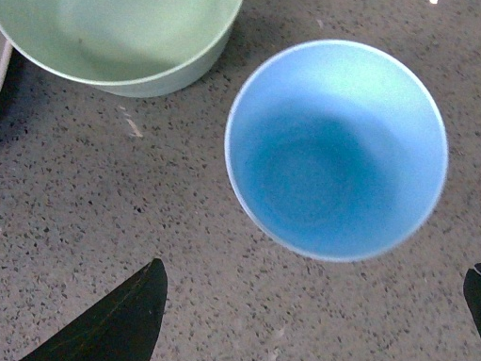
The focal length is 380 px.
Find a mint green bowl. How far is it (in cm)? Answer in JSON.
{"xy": [136, 30], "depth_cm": 21.2}
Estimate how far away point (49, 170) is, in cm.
20.1
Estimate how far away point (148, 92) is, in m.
0.192
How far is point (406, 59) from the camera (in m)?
0.229
